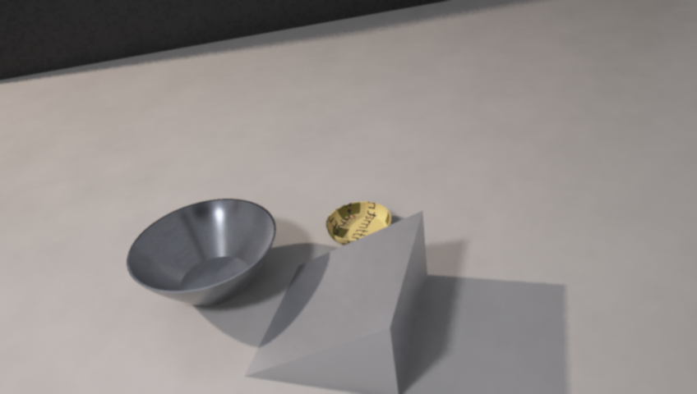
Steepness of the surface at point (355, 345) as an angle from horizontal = 90°
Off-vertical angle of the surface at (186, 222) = 32°
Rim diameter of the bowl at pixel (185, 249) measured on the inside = 4.1 inches
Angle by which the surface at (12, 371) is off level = 0°
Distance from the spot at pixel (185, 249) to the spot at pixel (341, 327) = 6.9 inches
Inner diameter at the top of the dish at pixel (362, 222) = 1.9 inches
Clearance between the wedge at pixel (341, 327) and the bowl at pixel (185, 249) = 1.0 inches
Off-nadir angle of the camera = 57°
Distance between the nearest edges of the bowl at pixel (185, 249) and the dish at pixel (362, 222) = 1.8 inches
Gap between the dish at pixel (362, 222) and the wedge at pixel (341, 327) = 0.7 inches
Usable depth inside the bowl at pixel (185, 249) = 1.4 inches
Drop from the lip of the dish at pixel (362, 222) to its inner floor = 0.4 inches
